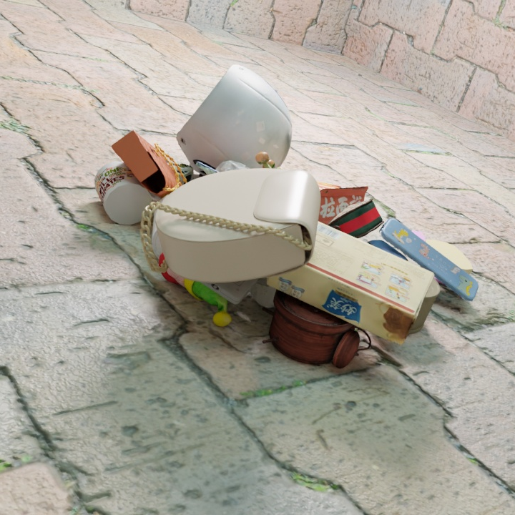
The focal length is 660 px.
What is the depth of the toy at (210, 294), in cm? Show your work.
Edge pixels: (164, 278), (272, 292)
Actual size parallel to the image plane ≈ 15.7 cm
Apparent size = √((272 − 164)² + (292 − 278)²) = 109 px
Depth = focal length × actual size / apparent size = 660 × 15.7 / 109 = 95.1 cm
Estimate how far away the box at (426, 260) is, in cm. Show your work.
Edge pixels: (383, 224), (476, 294)
Actual size parallel to the image plane ≈ 21.4 cm
Apparent size = √((476 − 383)² + (294 − 224)²) = 116 px
Depth = focal length × actual size / apparent size = 660 × 21.4 / 116 = 121.8 cm
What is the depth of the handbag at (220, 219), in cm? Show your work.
Edge pixels: (141, 235), (317, 218)
Actual size parallel to the image plane ≈ 23.4 cm
Apparent size = √((317 − 141)² + (235 − 218)²) = 177 px
Depth = focal length × actual size / apparent size = 660 × 23.4 / 177 = 87.3 cm
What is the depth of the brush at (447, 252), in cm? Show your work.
Edge pixels: (415, 230), (472, 272)
Actual size parallel to the image plane ≈ 14.9 cm
Apparent size = √((472 − 415)² + (272 − 230)²) = 71 px
Depth = focal length × actual size / apparent size = 660 × 14.9 / 71 = 138.5 cm
